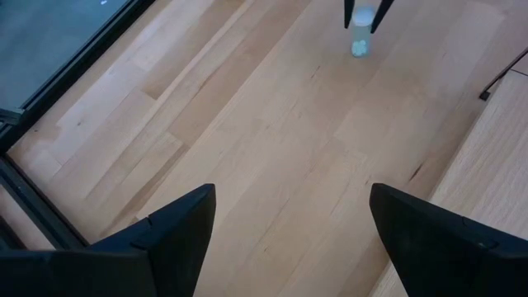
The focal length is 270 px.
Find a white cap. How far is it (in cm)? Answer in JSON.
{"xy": [364, 13], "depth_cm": 30.4}
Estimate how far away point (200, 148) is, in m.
0.35
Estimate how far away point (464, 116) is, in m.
0.31
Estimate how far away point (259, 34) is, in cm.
39.8
